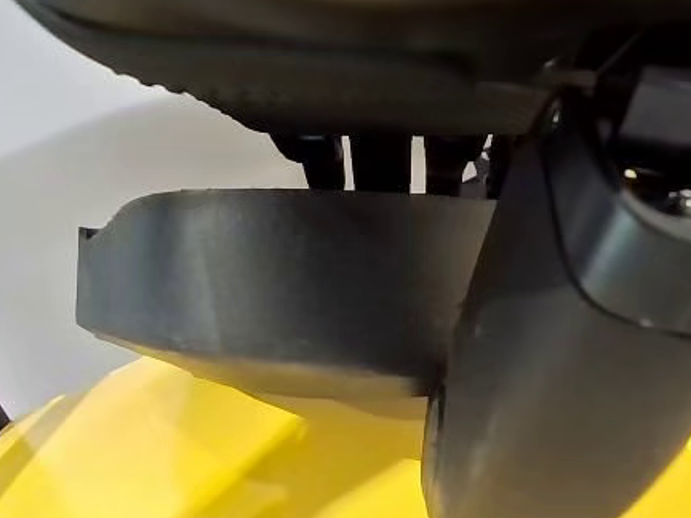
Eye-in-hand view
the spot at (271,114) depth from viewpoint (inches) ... 3.2
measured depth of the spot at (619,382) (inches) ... 2.4
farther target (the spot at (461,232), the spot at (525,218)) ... spot at (461,232)
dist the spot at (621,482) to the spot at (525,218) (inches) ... 1.8
